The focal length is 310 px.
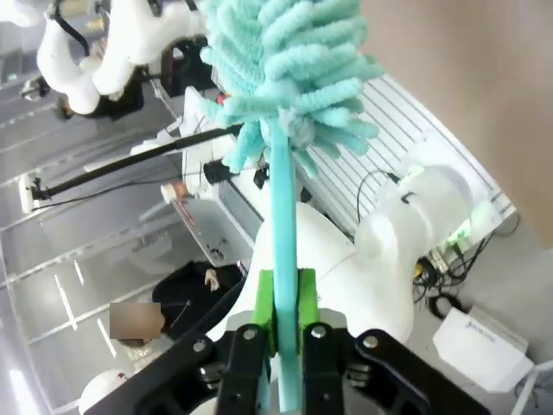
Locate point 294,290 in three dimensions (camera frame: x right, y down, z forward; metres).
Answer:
(0.007, 0.030, 0.118)

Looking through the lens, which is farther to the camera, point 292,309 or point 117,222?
point 117,222

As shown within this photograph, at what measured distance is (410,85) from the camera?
16.26 inches

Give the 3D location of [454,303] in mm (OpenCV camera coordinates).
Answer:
(937, 474, 1411)

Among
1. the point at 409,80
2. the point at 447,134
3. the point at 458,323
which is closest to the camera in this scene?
the point at 409,80

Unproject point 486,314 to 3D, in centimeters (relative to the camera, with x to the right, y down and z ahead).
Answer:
(105.6, 50.5, 126.1)

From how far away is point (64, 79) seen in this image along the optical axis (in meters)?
0.76

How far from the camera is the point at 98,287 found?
245.4 cm

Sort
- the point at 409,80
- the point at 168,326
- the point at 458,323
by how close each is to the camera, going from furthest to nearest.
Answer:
the point at 168,326 > the point at 458,323 > the point at 409,80

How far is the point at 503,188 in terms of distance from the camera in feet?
1.16

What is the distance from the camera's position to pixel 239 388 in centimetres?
7.8

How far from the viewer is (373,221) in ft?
1.47

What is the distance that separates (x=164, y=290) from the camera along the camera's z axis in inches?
67.49

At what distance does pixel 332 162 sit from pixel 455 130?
44.4 centimetres

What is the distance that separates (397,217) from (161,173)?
3.27 metres

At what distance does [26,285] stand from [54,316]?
1.383ft

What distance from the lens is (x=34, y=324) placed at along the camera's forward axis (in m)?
2.03

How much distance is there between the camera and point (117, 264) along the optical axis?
8.656ft

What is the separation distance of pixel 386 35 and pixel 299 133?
408 millimetres

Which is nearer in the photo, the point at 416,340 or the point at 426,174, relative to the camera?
the point at 426,174

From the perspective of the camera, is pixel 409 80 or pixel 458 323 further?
pixel 458 323

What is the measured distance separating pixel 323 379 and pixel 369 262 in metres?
0.34

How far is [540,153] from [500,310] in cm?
130.3
